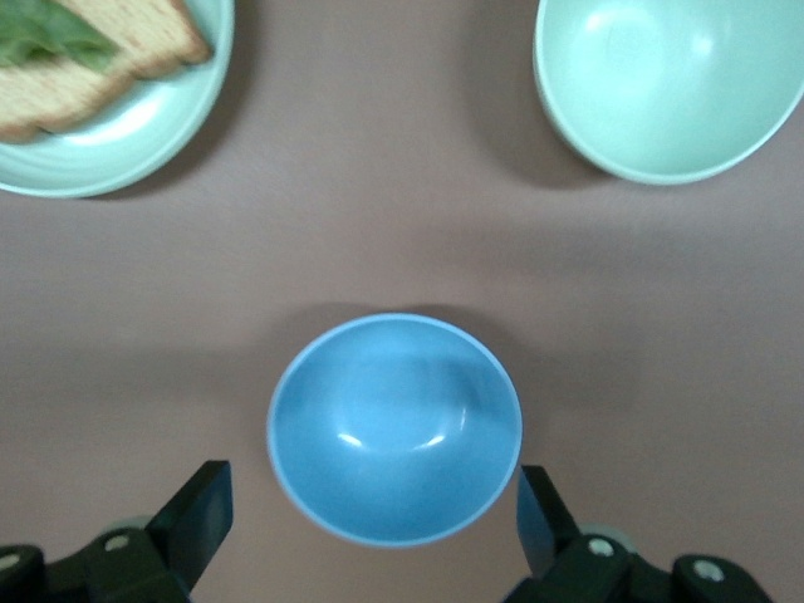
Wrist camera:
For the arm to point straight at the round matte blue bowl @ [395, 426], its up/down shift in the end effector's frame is 3 centimeters down.
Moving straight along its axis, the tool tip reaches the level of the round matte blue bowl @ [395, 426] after 14 centimeters.
